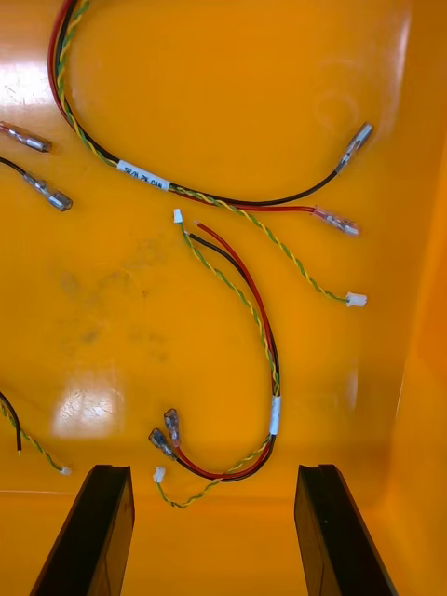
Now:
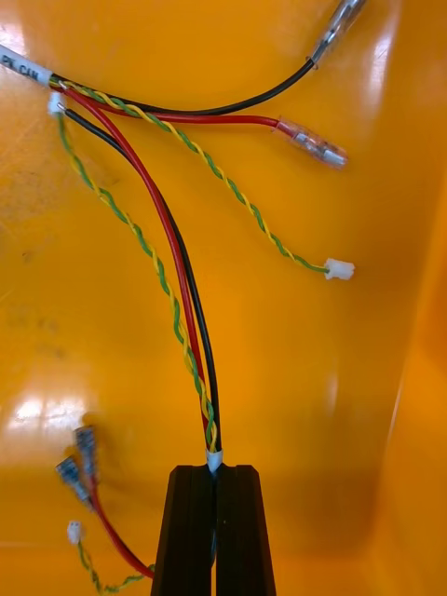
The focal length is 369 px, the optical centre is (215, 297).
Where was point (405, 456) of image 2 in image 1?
[406, 430]
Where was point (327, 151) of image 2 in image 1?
[346, 226]
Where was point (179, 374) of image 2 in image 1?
[244, 372]
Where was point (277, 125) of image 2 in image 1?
[314, 211]
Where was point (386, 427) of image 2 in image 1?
[393, 410]
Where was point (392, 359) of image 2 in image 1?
[396, 361]
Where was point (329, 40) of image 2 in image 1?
[346, 160]
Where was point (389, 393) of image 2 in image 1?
[394, 385]
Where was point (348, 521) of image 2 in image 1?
[366, 481]
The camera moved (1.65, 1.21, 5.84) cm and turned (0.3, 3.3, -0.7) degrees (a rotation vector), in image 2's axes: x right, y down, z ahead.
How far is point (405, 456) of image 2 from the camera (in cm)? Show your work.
In image 1: (406, 430)
Lens distortion: small
Without the rotation = (406, 430) rotated by (-0.3, -3.3, 0.7) degrees = (379, 431)
Parallax in x = 379 - 405 = -26 px
Pixels from centre = 379 - 215 = 164 px
Depth = (focal length · move right - pixels from centre · move ahead) / parallax = (369 · 1.65 - 164 · 5.84) / (-26) = (608.85 - 957.76) / (-26) = -348.91 / (-26) = 13.4 cm
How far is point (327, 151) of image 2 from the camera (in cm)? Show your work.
In image 1: (346, 226)
Lens distortion: small
Without the rotation = (346, 226) rotated by (-0.3, -3.3, 0.7) degrees = (323, 231)
Parallax in y = 231 - 151 = 80 px
Pixels from centre = 231 - 297 = -66 px
Depth = (focal length · move down - pixels from centre · move ahead) / parallax = (369 · 1.21 - (-66) · 5.84) / 80 = (446.49 - (-385.44)) / 80 = 831.93 / 80 = 10.4 cm
